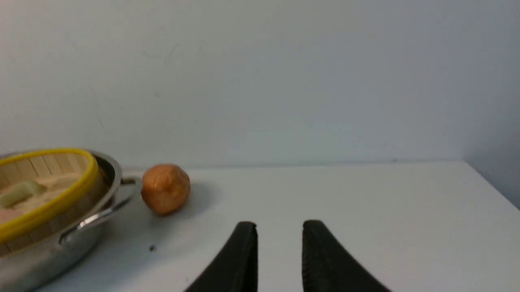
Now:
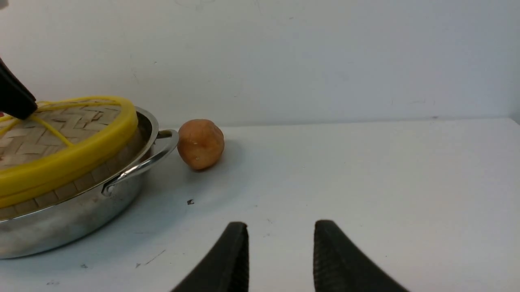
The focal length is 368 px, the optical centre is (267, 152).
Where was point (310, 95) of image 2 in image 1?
[276, 138]
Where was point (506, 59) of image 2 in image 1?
[458, 107]
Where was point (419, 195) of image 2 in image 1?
[382, 239]
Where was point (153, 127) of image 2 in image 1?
[116, 173]
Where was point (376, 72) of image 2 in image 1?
[339, 117]
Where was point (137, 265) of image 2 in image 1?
out of view
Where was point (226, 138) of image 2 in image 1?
[192, 182]
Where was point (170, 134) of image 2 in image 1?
[133, 181]
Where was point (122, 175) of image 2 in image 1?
[81, 225]
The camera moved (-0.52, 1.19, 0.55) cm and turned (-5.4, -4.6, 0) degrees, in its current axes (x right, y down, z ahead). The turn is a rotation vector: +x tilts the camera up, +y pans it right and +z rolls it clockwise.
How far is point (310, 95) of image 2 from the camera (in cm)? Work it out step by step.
Same point in image 1: (276, 138)
Lens distortion: small
With the camera's turn undone = (276, 138) rotated by (5.4, 4.6, 0) degrees = (306, 103)
Shift in y = 103 - 95 = 8 px, too small to triangulate
Depth by eye: about 56.7 cm
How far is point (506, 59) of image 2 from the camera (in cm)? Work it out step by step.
Same point in image 1: (458, 107)
Lens distortion: small
With the camera's turn undone = (458, 107) rotated by (5.4, 4.6, 0) degrees = (501, 68)
Shift in y = 68 - 59 = 9 px, too small to triangulate
Depth by eye: about 50.9 cm
